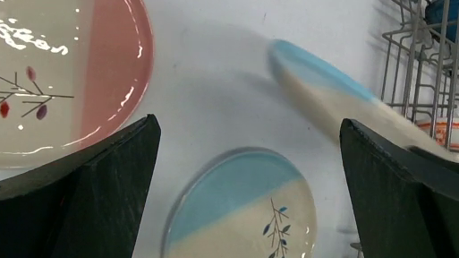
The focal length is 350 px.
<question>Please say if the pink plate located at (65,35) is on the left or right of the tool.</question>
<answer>Left</answer>
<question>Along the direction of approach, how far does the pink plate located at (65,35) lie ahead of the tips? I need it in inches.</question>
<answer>~5.8 in</answer>
